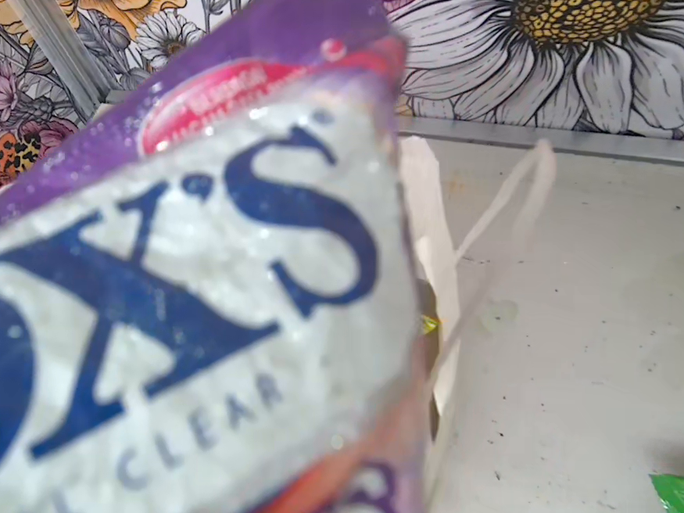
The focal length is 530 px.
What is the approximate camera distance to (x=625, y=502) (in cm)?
44.6

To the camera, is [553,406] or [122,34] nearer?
[553,406]

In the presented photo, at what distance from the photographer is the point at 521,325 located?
0.52 metres

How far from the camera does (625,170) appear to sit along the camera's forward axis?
1.894 feet

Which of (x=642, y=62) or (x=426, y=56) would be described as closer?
(x=642, y=62)

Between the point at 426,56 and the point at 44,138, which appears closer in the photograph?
the point at 426,56

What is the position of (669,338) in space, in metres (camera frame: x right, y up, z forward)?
(0.239, -0.061, 0.501)

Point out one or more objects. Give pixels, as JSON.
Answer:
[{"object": "purple-pink packet", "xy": [98, 347]}]

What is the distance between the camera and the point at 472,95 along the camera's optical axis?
62.4 cm

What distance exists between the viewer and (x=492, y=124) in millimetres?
639

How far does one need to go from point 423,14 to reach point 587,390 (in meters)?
0.34

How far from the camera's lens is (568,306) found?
1.708ft

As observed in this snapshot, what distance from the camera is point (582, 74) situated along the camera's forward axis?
1.874ft

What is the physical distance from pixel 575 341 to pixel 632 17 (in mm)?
247

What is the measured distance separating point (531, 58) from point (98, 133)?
557mm

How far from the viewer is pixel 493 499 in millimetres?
452

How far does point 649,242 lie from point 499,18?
22.1 cm

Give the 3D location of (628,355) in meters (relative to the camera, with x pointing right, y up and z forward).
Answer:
(0.212, -0.074, 0.497)
